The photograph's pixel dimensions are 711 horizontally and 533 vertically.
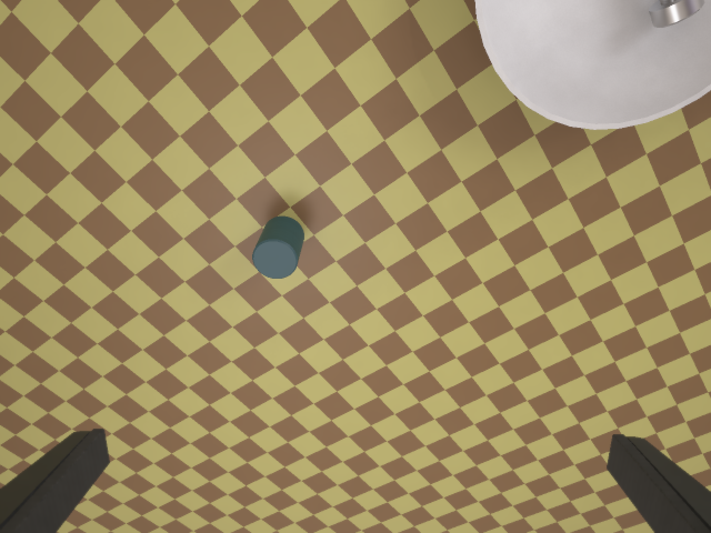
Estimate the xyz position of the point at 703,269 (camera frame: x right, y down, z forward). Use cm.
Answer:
(25.8, 0.2, 33.6)

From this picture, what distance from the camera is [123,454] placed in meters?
0.45

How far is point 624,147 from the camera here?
0.960 ft

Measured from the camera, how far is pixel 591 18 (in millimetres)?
254

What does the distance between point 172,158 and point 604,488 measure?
1.667ft

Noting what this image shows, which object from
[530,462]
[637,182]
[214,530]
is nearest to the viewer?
[637,182]

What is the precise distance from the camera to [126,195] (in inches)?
12.45

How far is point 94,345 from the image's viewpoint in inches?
15.13

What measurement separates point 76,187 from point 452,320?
29.3cm

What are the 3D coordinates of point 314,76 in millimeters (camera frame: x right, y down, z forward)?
(-25, -116, 275)

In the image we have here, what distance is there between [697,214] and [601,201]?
0.07 metres

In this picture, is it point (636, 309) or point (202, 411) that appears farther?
point (202, 411)

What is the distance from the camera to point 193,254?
339 millimetres

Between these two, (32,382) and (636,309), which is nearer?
(636,309)

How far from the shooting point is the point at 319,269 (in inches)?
13.49

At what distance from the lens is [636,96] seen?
0.841 ft

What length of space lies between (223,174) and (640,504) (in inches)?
11.25
